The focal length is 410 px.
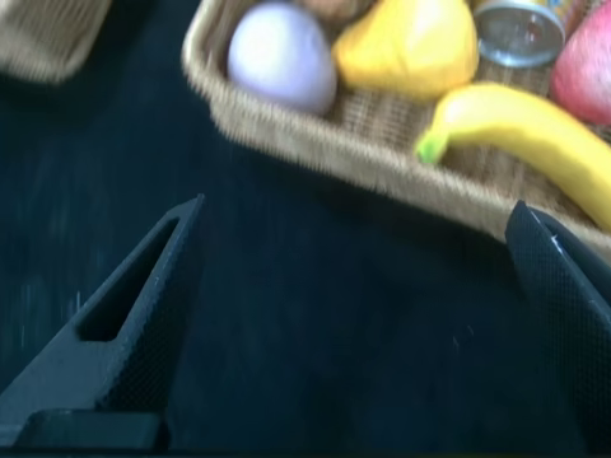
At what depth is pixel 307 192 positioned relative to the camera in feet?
0.918

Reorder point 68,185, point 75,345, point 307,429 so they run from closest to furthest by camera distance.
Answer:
point 75,345, point 307,429, point 68,185

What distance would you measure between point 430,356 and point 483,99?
0.163m

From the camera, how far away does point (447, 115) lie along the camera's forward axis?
9.09 inches

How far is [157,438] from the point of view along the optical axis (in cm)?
6.4

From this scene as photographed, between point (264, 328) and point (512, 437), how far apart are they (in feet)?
0.580

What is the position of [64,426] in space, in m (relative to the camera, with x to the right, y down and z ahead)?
(-0.037, 0.030, 0.064)

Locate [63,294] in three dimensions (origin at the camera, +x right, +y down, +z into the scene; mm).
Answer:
(-156, 42, 273)

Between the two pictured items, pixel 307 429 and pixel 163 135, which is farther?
pixel 163 135

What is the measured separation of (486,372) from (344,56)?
8.72 inches

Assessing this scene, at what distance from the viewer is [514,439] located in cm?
25.9

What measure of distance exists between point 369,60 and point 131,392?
0.216 m

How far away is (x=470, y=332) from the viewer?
0.878 feet

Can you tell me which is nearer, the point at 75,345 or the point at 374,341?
the point at 75,345

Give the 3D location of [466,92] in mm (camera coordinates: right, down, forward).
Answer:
(93, -78, 232)

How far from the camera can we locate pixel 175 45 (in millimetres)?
292

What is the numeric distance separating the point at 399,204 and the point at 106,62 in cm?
22.3

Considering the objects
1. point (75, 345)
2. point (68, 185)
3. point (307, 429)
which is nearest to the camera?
point (75, 345)

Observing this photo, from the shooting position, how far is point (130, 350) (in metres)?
0.077

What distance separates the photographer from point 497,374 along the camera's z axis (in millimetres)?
264

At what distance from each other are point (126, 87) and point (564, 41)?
0.280m

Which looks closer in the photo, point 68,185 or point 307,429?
point 307,429

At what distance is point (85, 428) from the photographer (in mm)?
64
